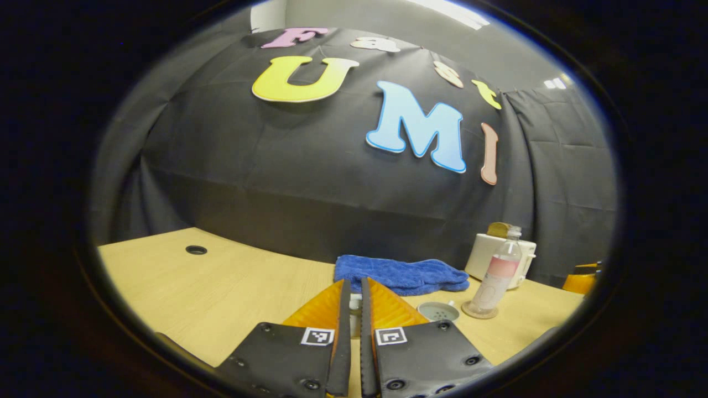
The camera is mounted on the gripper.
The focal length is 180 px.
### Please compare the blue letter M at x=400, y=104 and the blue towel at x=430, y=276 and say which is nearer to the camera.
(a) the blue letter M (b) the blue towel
(b)

